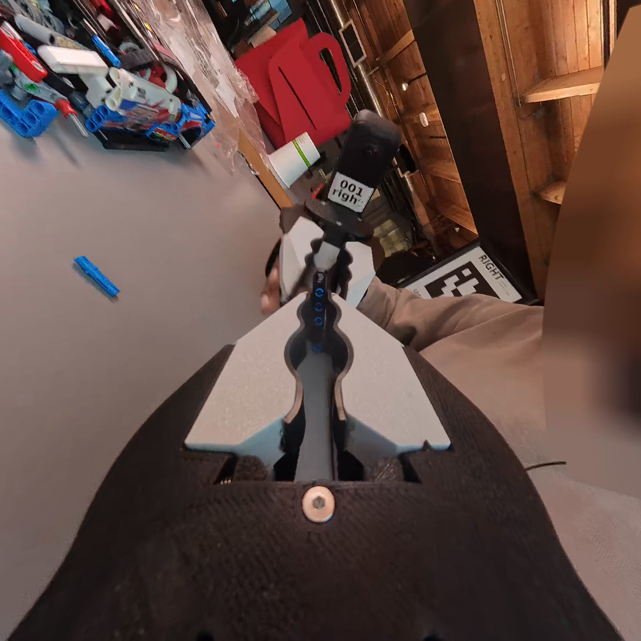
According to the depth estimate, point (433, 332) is 42 cm from the camera.
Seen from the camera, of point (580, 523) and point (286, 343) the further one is point (580, 523).
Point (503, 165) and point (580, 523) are 468 cm apart.
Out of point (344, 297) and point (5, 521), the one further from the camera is point (344, 297).
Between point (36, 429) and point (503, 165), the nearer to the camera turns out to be point (36, 429).
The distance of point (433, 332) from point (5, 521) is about 44 cm.
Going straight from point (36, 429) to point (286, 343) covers 10 cm.
